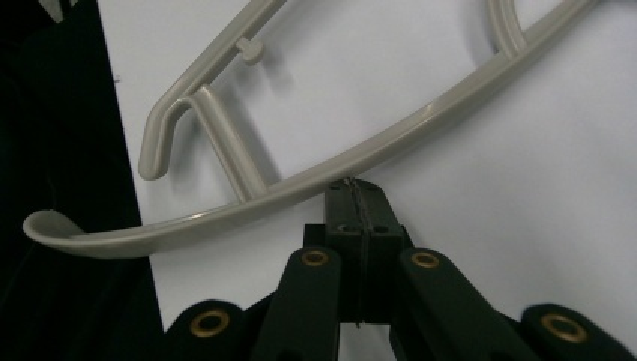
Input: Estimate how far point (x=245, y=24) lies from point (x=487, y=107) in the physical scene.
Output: 123 mm
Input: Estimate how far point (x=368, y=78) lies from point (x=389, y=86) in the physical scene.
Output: 11 mm
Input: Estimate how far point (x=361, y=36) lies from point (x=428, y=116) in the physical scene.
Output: 61 mm
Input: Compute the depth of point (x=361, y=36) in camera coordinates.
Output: 166 mm
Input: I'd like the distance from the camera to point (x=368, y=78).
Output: 163 mm
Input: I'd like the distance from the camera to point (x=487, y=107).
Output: 149 mm
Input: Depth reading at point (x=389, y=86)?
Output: 161 mm
